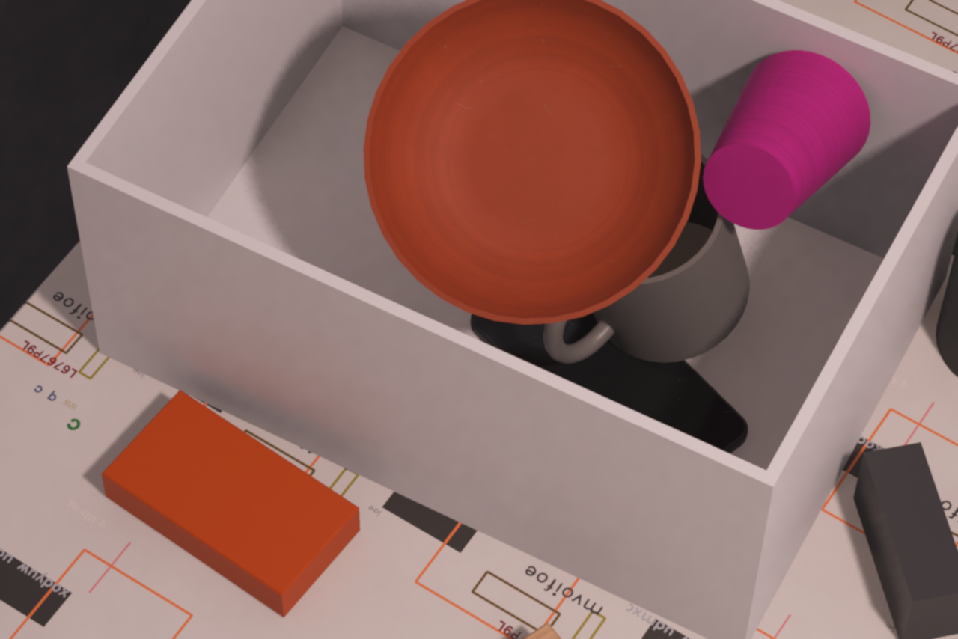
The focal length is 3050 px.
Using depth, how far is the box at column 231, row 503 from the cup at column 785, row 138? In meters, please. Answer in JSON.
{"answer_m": 0.34}
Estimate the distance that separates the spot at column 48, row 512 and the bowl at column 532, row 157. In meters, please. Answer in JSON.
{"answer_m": 0.31}
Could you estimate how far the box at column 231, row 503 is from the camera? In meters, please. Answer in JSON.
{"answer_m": 1.55}
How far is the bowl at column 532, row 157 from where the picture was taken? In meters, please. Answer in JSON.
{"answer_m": 1.55}
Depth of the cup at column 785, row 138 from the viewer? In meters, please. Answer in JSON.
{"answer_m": 1.51}
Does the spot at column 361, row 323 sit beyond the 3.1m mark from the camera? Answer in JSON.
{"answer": false}
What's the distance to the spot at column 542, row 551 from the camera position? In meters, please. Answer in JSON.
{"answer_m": 1.56}
